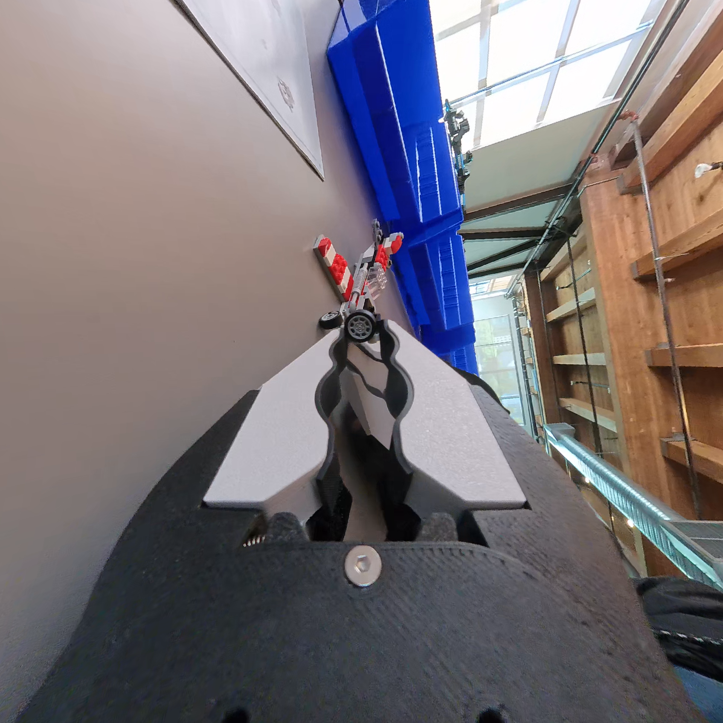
(1) Please verify whether the lens is less than 500 centimeters from the spot at pixel x=441, y=53.
Solution: yep
(2) In three-dimensional space, how far apart are the half-built lego model at x=365, y=281 and the blue bins at x=395, y=157? No need to be exact.
Solution: about 20 centimeters
(3) Tell me the distance from the viewpoint to the half-built lego model at x=365, y=281. No need to be exact.
Solution: about 24 centimeters
(4) The blue bins at x=395, y=157 or the desk at x=137, y=235, which one's closer?
Solution: the desk
(5) Please determine whether the spot at pixel x=177, y=377 is closer to the camera than the spot at pixel x=35, y=358.
Solution: nope
(6) From this vantage point, how far off is the spot at pixel x=109, y=337? No need to be exact.
Solution: about 8 centimeters
